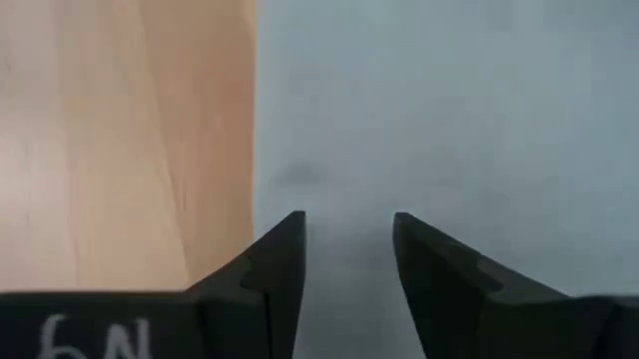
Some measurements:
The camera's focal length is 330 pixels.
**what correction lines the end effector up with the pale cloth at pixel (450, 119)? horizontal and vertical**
Right: 39 mm / up: 35 mm.

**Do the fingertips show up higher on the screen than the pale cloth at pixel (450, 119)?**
No.

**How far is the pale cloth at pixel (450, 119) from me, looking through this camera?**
122 mm.

